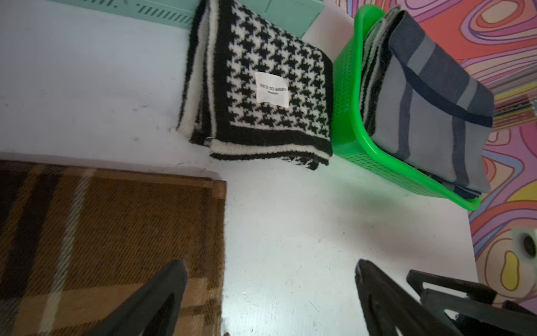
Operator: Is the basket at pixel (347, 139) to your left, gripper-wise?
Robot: No.
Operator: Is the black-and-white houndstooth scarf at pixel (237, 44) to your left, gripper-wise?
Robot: Yes.
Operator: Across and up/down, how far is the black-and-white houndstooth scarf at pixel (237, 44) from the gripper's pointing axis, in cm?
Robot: Go 3.7cm left and 10.7cm up.
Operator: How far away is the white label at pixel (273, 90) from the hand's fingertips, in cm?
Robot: That's about 21.4cm.
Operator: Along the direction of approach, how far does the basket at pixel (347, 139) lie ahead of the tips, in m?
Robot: Close to 0.200m.
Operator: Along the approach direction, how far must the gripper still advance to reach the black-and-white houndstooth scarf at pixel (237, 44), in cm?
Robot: About 19.6cm, forward only.
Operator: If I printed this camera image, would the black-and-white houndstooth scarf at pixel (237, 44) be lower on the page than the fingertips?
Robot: No.
